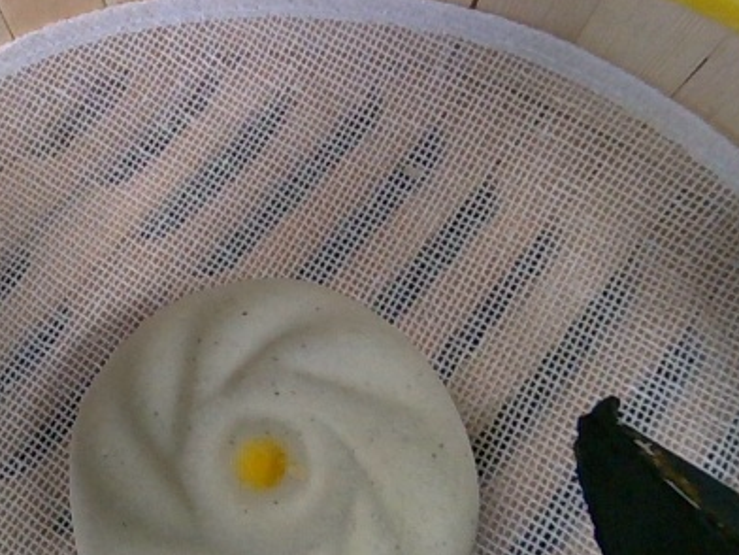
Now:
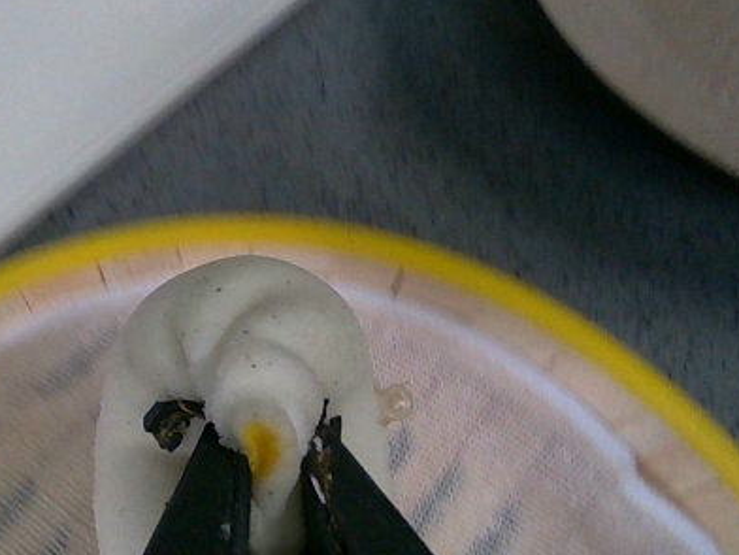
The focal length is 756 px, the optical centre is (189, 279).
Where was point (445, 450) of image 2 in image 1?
[545, 208]
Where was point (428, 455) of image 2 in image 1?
[523, 216]
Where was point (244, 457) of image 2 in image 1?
on the gripper
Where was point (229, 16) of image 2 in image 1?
out of view
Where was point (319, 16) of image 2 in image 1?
out of view
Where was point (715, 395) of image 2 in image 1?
out of view
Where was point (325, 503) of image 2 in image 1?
on the gripper
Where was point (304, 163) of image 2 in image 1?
out of view
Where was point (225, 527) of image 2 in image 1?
on the gripper
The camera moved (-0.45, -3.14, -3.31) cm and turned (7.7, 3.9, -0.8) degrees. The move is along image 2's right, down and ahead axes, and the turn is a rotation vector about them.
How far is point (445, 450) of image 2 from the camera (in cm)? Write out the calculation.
In image 1: (545, 208)
Lens distortion: small
Corrected for the turn = (545, 208) rotated by (-7.7, -3.9, 0.8) degrees = (483, 315)
Shift in y = 315 - 450 = -135 px
Pixels from centre = 315 - 279 = 36 px
Depth = (focal length · move down - pixels from centre · move ahead) / shift = (756 · (-3.14) - 36 · (-3.31)) / (-135) = (-2373.84 - (-119.16)) / (-135) = -2254.68 / (-135) = 16.7 cm
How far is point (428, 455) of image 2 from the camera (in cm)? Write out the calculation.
In image 1: (523, 216)
Lens distortion: small
Corrected for the turn = (523, 216) rotated by (-7.7, -3.9, 0.8) degrees = (463, 322)
Shift in y = 322 - 455 = -133 px
Pixels from centre = 322 - 279 = 43 px
Depth = (focal length · move down - pixels from centre · move ahead) / shift = (756 · (-3.14) - 43 · (-3.31)) / (-133) = (-2373.84 - (-142.33)) / (-133) = -2231.51 / (-133) = 16.8 cm
